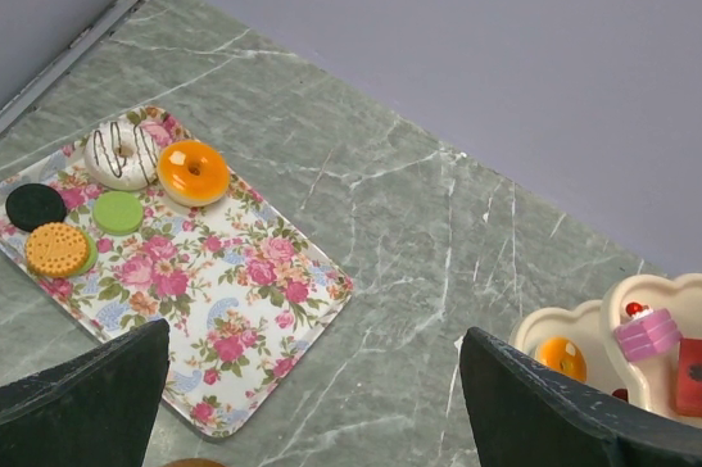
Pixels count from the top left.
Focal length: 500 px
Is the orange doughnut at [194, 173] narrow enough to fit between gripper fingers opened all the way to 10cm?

Yes

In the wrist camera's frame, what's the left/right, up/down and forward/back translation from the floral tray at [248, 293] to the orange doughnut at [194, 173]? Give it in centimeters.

5.6cm to the left, 11.9cm up, 1.3cm forward

